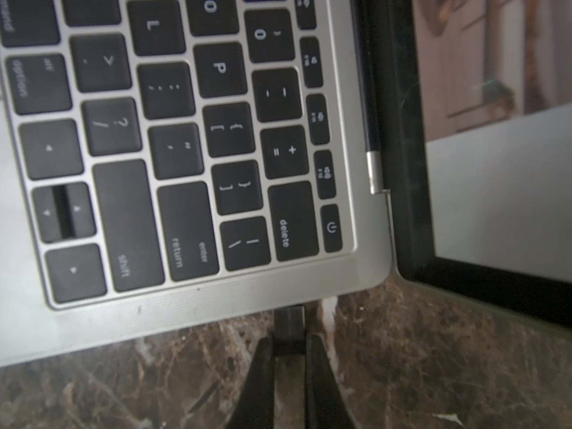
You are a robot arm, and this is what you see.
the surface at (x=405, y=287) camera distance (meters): 0.106
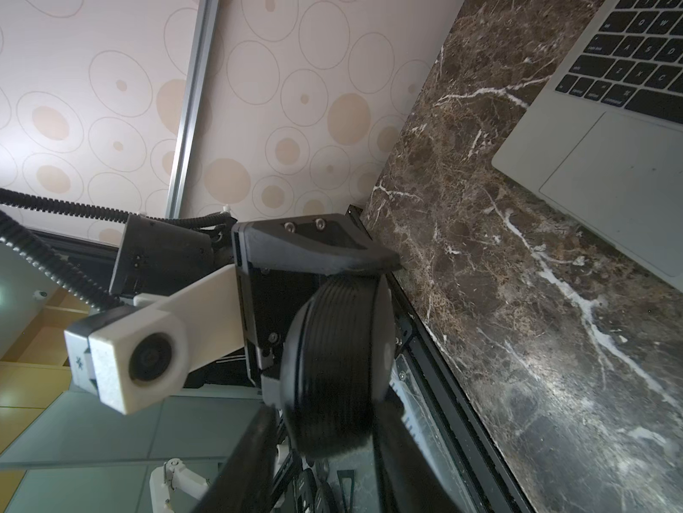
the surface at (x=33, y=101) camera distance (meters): 0.492
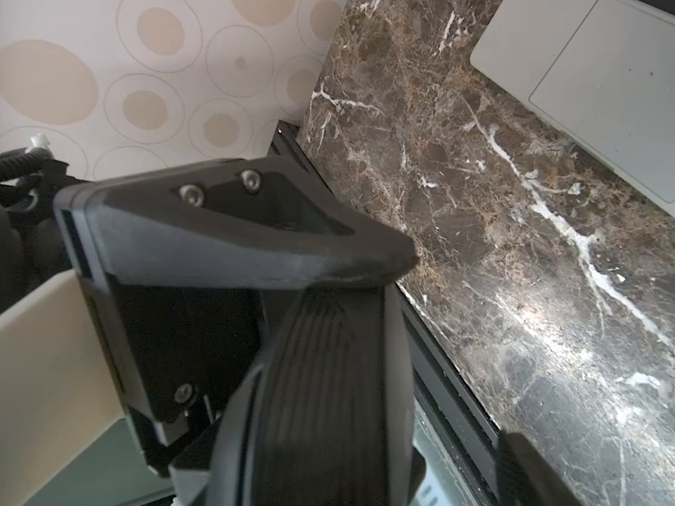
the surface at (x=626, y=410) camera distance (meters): 0.243
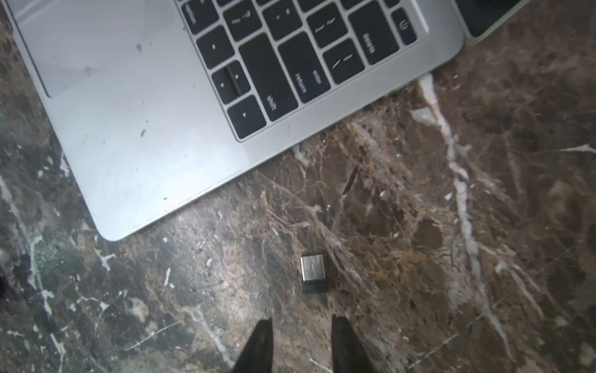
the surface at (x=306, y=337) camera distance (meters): 0.133
